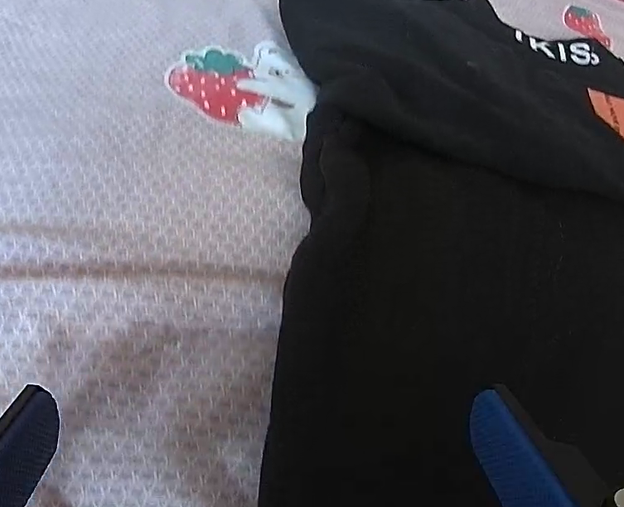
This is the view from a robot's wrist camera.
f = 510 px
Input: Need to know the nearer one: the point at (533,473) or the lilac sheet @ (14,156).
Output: point at (533,473)
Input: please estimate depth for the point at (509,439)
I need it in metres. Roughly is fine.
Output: 0.09
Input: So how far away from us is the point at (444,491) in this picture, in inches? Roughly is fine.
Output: 5
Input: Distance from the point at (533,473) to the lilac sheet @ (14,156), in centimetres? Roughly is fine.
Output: 21
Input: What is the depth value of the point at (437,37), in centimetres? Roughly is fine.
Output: 27
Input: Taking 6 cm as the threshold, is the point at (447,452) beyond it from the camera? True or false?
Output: true
